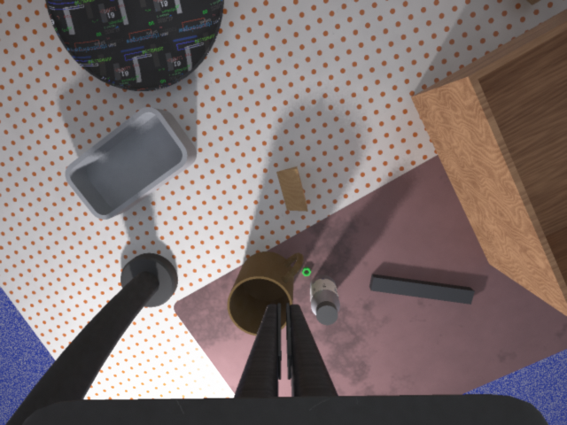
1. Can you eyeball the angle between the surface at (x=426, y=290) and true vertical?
90 degrees
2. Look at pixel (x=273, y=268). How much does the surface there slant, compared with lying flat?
90 degrees
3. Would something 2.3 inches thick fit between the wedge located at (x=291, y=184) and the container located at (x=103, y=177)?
yes
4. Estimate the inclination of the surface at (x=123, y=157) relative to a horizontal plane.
0 degrees
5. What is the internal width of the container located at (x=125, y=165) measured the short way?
3.2 inches
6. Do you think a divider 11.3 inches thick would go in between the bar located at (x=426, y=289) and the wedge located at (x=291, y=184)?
no
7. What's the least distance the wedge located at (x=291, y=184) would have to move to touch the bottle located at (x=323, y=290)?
4.7 inches
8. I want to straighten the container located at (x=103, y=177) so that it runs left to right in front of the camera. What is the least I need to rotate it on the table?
34 degrees
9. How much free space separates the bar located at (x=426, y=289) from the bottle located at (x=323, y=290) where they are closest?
2.1 inches
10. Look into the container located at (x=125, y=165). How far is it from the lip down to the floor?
1.5 inches
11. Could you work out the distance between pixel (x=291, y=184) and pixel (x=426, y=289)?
10.7 inches
